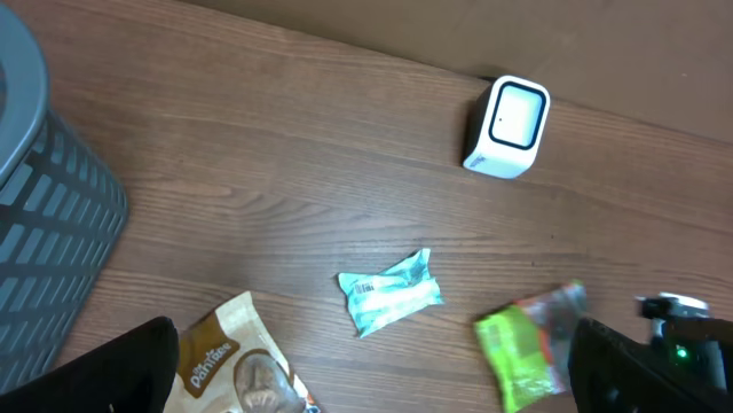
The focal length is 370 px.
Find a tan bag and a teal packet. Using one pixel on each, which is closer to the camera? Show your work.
Tan bag: at (235, 378), depth ≈ 40.4 cm
Teal packet: at (387, 294), depth ≈ 49.0 cm
Comparison: 40.4 < 49.0
Closer to the camera: tan bag
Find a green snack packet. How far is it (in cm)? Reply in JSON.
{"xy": [525, 333], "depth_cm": 52.6}
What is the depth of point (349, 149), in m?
0.532
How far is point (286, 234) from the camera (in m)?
0.490
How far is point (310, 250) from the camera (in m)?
0.492
